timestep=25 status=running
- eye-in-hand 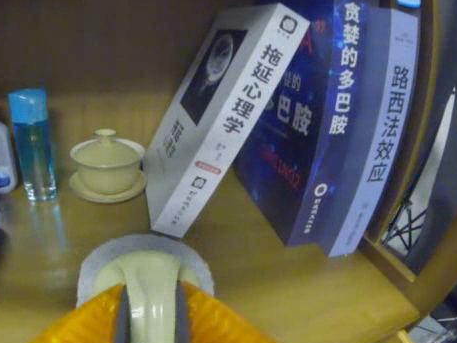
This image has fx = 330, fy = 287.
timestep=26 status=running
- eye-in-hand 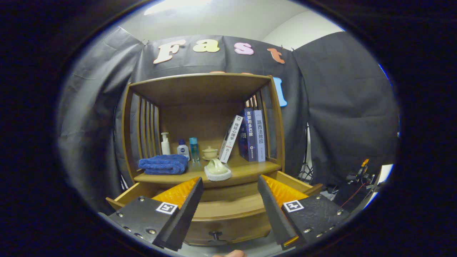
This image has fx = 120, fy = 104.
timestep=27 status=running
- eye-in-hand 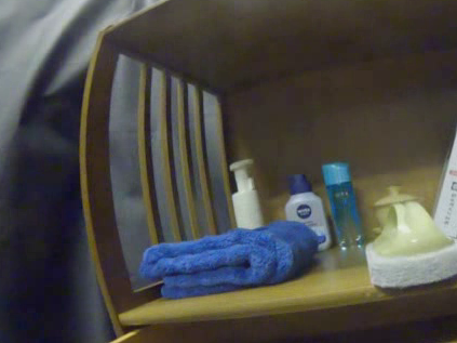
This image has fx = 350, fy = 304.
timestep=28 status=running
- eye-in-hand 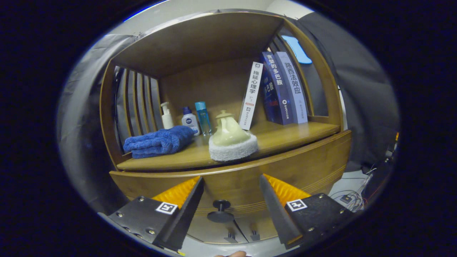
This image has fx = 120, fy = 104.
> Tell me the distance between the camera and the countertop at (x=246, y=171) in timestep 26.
38.6 cm
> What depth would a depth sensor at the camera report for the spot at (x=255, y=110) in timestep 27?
68.5 cm
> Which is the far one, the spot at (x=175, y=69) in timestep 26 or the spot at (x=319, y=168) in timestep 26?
the spot at (x=319, y=168) in timestep 26
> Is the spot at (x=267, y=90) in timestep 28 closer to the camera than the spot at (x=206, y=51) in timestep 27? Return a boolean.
true
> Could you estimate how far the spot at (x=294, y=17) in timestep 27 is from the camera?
46.1 cm
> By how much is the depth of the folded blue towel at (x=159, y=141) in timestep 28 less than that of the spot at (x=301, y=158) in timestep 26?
77.5 cm
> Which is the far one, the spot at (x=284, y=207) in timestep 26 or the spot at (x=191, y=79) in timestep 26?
the spot at (x=191, y=79) in timestep 26
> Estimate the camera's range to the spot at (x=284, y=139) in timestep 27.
64.8 cm
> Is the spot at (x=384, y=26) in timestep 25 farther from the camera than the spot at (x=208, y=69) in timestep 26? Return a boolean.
false
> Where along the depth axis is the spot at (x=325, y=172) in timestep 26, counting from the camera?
85.0 cm
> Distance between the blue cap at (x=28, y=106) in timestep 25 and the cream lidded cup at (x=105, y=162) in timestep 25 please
10.2 cm
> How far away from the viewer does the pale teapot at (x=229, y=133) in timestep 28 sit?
16.3 cm
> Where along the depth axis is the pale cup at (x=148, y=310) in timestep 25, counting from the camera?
12.2 cm
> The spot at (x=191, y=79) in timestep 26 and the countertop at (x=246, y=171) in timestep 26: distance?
41.8 cm
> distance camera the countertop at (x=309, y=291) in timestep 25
25.5 cm
